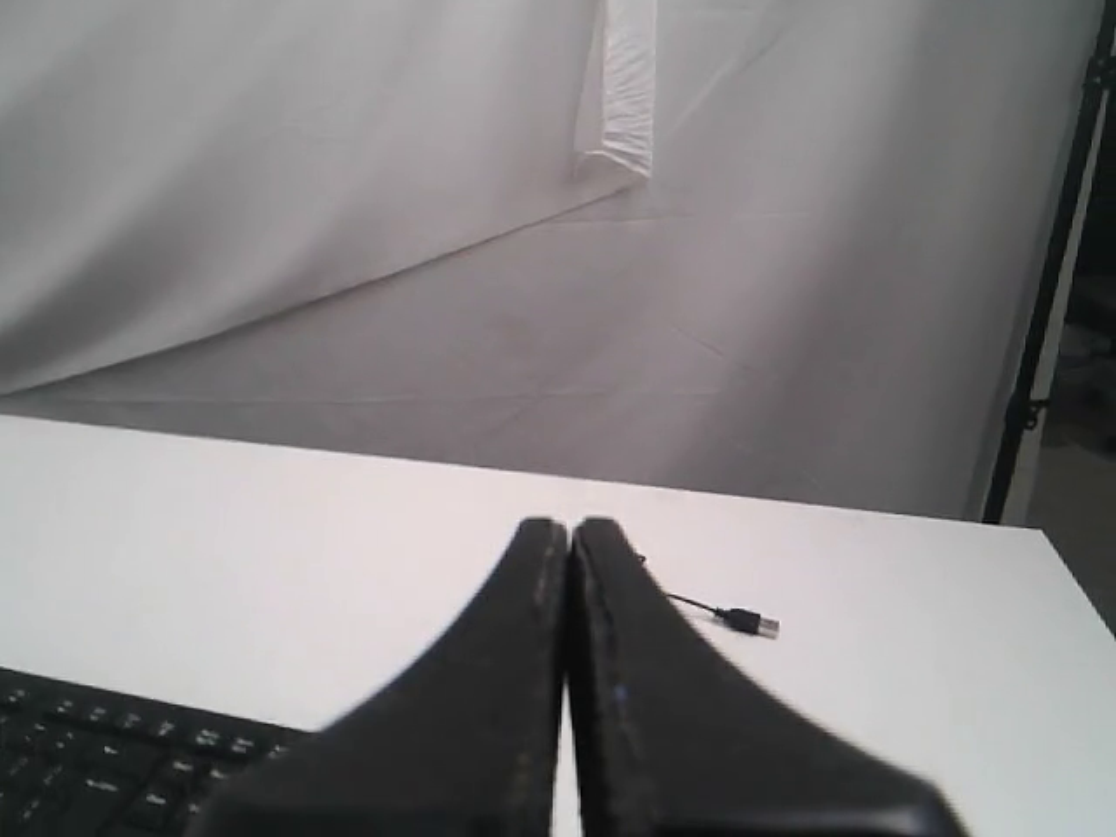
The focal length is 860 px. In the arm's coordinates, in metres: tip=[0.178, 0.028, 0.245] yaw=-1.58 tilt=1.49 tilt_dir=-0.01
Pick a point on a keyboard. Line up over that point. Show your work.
Keyboard: at (105, 768)
Spot straight below the gripper: below the image
Gap right in the image ≈ -0.198 m
Gap up in the image ≈ 0.196 m
Image right, in the arm's axes = (cos(yaw), sin(yaw)) = (cos(-1.58), sin(-1.58)) = (-0.009, -1.000)
Image up, in the arm's axes = (-sin(yaw), cos(yaw)) = (1.000, -0.009)
Move = gap right * image right + gap up * image up = -0.198 * (-0.009, -1.000) + 0.196 * (1.000, -0.009) = (0.198, 0.196) m
New position = tip + move = (0.178, 0.028) + (0.198, 0.196) = (0.376, 0.224) m
Length of the move = sqrt(0.198^2 + 0.196^2) = 0.279 m
Lined up already (within 0.02 m)? 0.279 >= 0.02, so no
